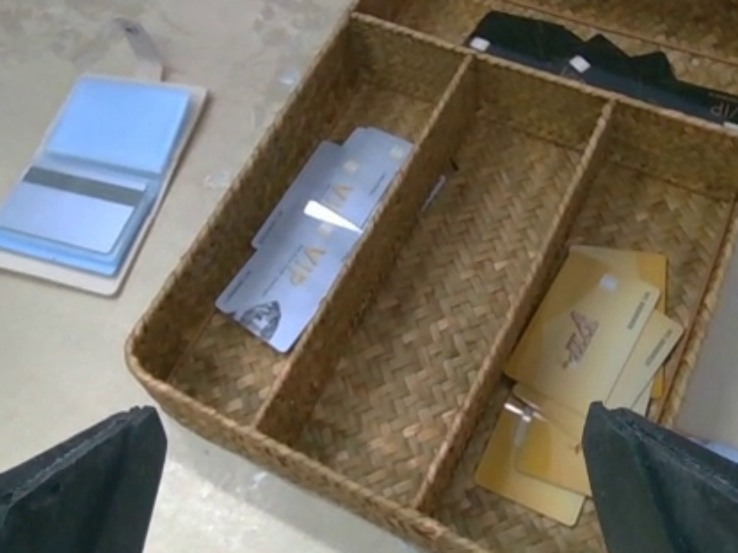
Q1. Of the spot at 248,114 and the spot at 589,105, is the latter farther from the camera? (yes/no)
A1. No

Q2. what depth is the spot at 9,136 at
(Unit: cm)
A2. 54 centimetres.

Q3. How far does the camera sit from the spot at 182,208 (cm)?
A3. Looks like 50 centimetres.

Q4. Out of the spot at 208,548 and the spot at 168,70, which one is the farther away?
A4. Looks like the spot at 168,70.

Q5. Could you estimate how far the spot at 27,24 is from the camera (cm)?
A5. Estimated at 59 centimetres.

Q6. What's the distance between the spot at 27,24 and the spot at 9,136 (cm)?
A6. They're about 11 centimetres apart.

